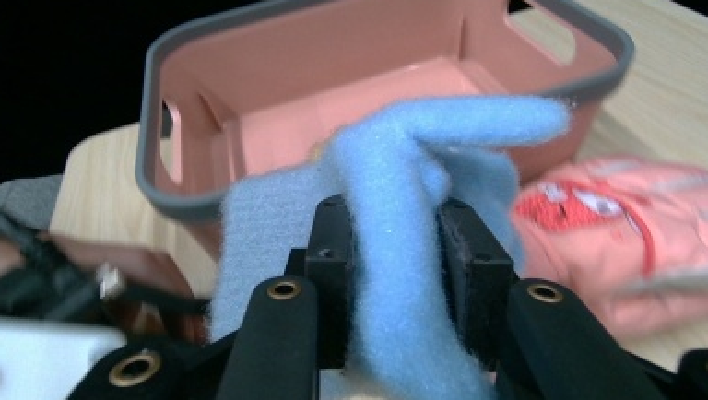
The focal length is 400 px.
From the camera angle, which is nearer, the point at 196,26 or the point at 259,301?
the point at 259,301

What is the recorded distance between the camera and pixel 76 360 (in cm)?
12.9

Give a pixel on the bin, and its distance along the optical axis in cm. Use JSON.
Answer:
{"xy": [174, 198], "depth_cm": 19.5}

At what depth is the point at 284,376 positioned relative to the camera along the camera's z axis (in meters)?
0.051

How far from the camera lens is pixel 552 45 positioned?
0.373 meters

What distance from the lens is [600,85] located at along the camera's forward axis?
206 millimetres

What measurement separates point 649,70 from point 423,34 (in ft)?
0.633

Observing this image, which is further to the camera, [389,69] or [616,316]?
[389,69]

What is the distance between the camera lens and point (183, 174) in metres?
0.262

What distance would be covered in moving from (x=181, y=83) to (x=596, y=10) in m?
0.410

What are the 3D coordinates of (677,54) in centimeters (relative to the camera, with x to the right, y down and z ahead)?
(27.9, -12.6, 34.4)

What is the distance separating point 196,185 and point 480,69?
0.260 meters

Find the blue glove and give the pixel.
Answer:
[395,216]

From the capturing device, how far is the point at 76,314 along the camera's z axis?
0.145 meters

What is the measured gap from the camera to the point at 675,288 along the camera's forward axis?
0.180 meters

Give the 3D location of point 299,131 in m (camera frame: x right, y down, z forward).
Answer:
(-0.046, -0.058, 0.342)

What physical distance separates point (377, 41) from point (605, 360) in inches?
13.47

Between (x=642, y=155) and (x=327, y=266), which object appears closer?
(x=327, y=266)

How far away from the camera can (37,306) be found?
5.48 inches
